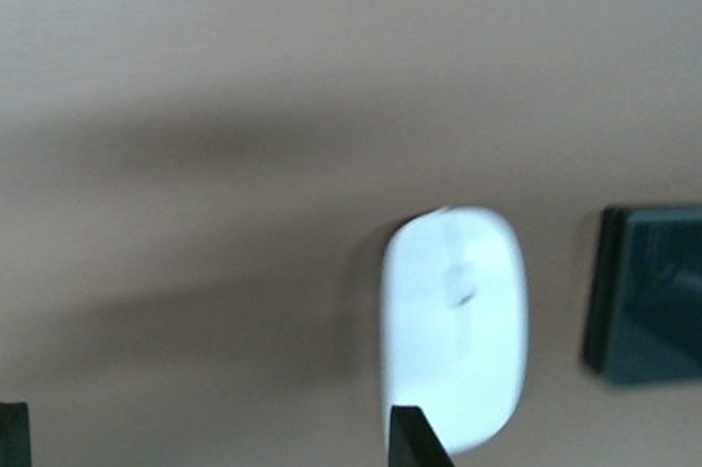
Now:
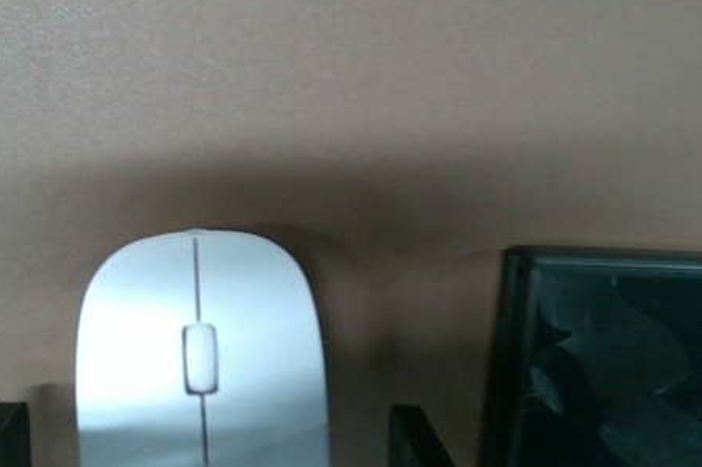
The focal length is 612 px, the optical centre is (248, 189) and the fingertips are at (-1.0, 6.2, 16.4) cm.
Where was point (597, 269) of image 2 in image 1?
[675, 221]
